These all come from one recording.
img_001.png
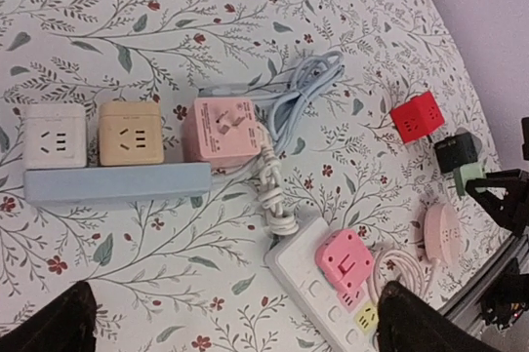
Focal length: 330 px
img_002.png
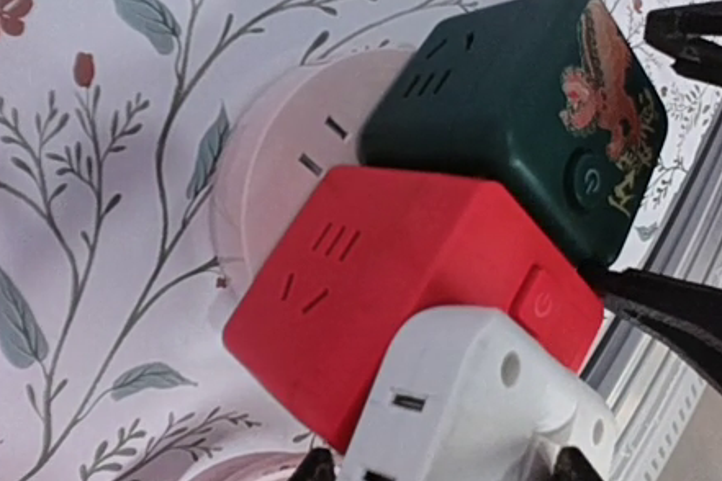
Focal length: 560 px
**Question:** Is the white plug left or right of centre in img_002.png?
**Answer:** right

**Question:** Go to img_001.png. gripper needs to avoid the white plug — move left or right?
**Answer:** right

